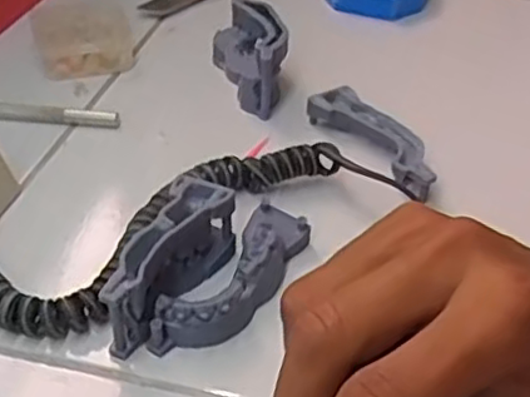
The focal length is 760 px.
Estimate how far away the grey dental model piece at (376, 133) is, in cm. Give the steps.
Opposite edges: (315, 94), (434, 182)
Real span ≈ 7.9 cm
Apparent span = √((434 − 315)² + (182 − 94)²) = 148 px
Depth = focal length × real span / apparent span = 760 × 7.9 / 148 = 40.6 cm
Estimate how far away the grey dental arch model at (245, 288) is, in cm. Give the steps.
Opposite edges: (156, 354), (304, 217)
Real span ≈ 8.5 cm
Apparent span = √((304 − 156)² + (354 − 217)²) = 202 px
Depth = focal length × real span / apparent span = 760 × 8.5 / 202 = 32.0 cm
